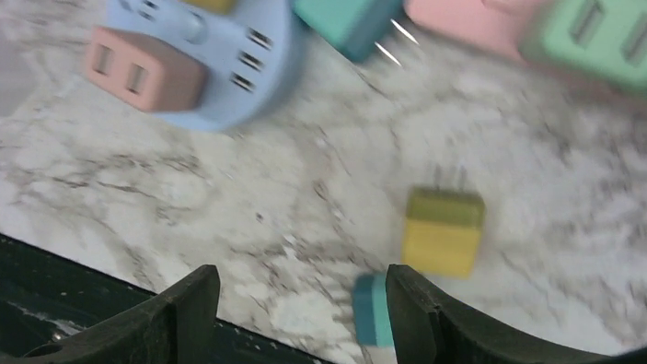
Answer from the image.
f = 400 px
Q: Picture a shutter sliding up over the image from the bottom. Which gets covered first: the yellow plug at (444, 214) or the teal plug at (369, 292)?
A: the yellow plug B: the teal plug
A: B: the teal plug
Q: If this picture were rotated 90 degrees counterclockwise, which of the teal plug at (369, 292) or the pink adapter at (491, 23) would be further left?
A: the teal plug B: the pink adapter
A: B: the pink adapter
Q: To push the teal plug at (369, 292) toward the pink adapter at (491, 23), should I put my hand on the right or left side of the teal plug at (369, 292), as seen from the camera?
A: right B: left
A: B: left
